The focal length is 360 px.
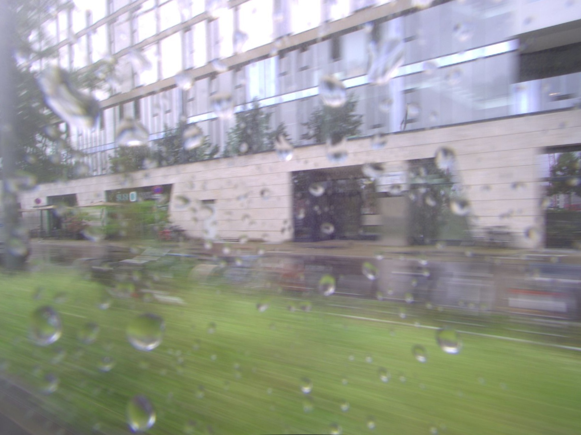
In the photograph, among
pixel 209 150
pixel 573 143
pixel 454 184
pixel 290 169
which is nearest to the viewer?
pixel 573 143

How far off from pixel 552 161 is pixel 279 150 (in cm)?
1251

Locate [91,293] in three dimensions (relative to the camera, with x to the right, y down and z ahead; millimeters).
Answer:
(-2749, 1016, 4997)

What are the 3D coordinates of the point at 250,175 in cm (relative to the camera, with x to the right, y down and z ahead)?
(-226, -233, 2051)

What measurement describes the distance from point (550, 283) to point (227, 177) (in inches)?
756

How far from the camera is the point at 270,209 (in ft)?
64.9

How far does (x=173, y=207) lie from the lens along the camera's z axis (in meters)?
24.3

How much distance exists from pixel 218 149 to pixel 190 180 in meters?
2.84

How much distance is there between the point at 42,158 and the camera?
13977 mm

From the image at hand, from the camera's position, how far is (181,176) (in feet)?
78.3

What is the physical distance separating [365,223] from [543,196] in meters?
8.18

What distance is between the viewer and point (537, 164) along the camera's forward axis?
42.3ft

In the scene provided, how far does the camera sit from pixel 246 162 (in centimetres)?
2069

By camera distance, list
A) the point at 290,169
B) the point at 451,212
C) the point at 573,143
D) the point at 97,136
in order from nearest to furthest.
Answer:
the point at 97,136 → the point at 573,143 → the point at 451,212 → the point at 290,169

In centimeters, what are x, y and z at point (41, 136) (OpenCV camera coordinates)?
(-985, -307, 1448)

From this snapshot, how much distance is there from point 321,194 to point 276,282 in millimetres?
14955

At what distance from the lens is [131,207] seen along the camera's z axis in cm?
449

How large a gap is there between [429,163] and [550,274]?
1224 cm

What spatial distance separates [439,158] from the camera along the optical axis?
1483cm

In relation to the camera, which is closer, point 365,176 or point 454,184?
point 454,184

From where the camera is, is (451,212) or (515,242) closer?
(515,242)

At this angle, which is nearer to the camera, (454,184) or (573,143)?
(573,143)

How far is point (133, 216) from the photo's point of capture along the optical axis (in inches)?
179
